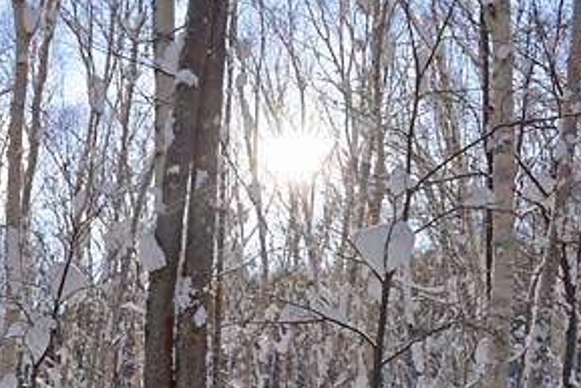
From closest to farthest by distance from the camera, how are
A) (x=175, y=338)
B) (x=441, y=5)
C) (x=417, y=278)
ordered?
(x=175, y=338) < (x=441, y=5) < (x=417, y=278)

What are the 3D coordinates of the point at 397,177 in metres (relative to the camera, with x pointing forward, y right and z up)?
(5.20, 0.62, 0.09)

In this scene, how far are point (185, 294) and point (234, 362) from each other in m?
12.6

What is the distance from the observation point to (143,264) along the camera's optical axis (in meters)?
4.45

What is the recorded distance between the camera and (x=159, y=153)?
6947 millimetres

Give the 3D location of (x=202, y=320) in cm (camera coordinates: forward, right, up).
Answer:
(438, -42, -62)

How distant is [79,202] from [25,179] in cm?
152

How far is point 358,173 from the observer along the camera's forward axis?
13.1 m

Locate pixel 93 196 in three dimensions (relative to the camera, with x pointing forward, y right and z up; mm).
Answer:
(11155, -2311, -56)

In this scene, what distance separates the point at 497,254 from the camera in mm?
6741

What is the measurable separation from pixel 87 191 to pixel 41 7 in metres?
2.33

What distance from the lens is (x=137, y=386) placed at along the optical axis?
15289 mm

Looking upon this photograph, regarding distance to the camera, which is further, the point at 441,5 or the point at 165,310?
the point at 441,5

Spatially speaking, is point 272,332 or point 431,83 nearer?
point 431,83

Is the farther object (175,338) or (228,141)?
(228,141)

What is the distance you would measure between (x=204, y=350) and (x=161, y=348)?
20 centimetres

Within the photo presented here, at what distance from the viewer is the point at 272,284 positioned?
658 inches

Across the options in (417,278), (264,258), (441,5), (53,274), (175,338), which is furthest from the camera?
(417,278)

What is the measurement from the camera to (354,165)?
534 inches

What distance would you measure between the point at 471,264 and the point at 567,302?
2.67m

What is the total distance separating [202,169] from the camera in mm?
4611

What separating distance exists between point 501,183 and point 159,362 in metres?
3.34

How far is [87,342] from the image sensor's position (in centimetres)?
2595
